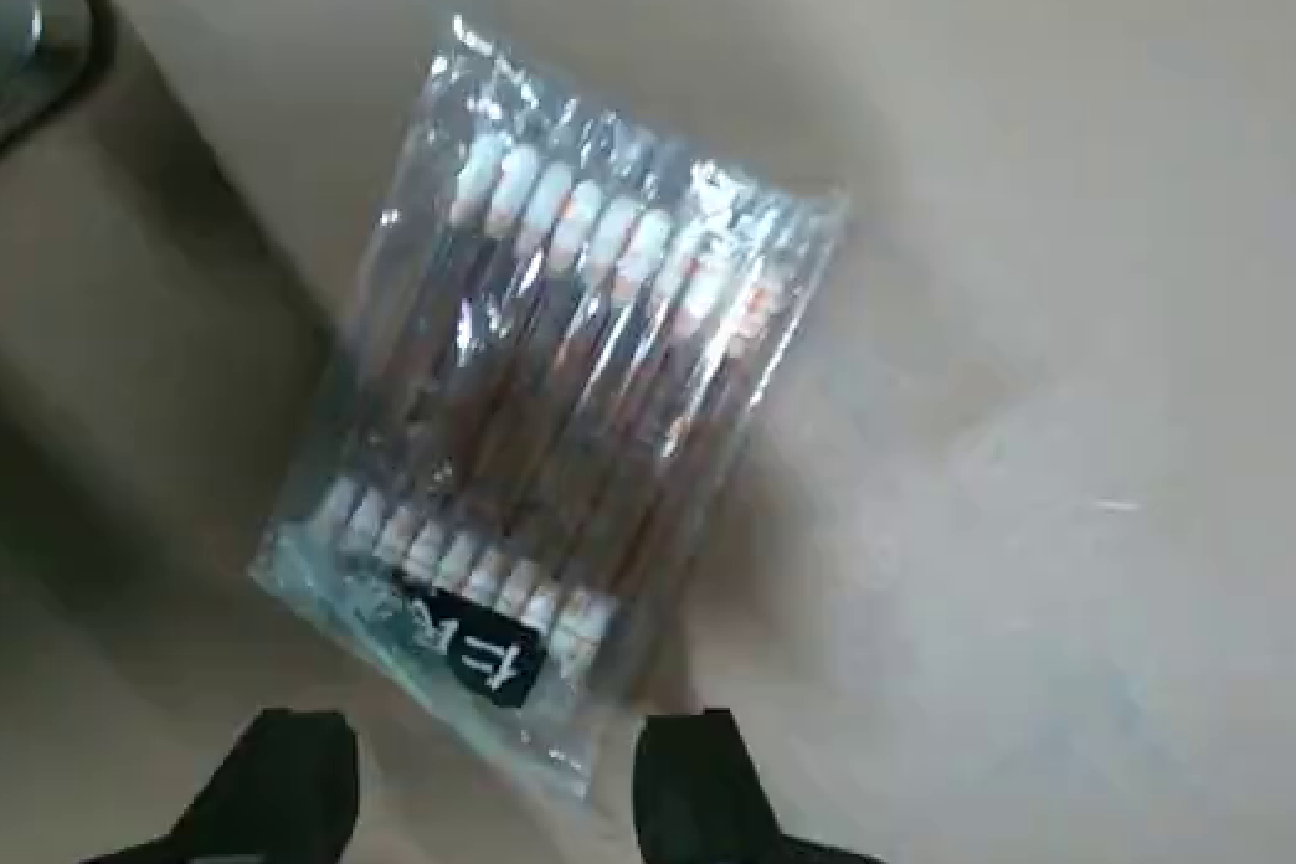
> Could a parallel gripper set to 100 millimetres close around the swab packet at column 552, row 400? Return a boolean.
true
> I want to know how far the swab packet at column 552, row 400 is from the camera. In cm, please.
about 17.0 centimetres
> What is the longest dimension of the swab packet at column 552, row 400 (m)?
about 0.112 metres
